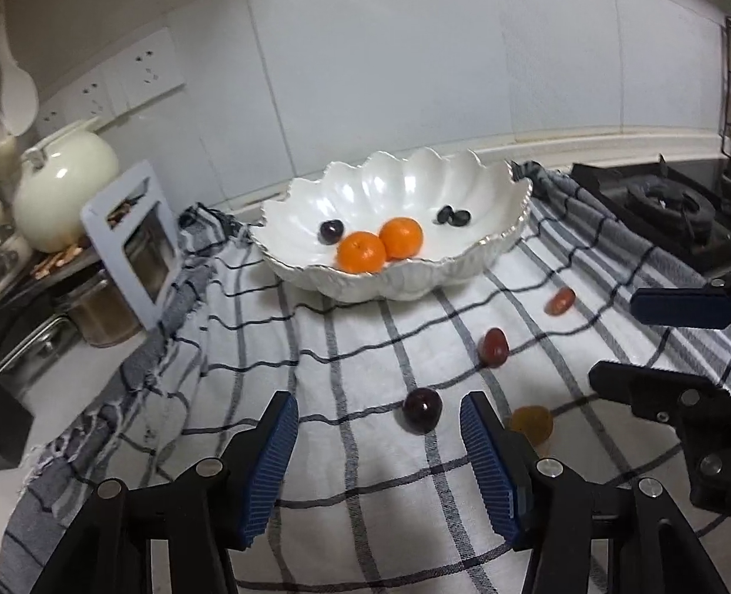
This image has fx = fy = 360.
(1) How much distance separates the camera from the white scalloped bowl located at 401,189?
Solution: approximately 18 inches
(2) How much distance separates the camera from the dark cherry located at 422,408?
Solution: approximately 8 inches
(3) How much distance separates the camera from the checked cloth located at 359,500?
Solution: approximately 7 inches
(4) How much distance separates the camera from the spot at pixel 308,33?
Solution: approximately 14 inches
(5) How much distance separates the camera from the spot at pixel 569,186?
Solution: approximately 14 inches
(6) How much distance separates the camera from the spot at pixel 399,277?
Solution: approximately 10 inches
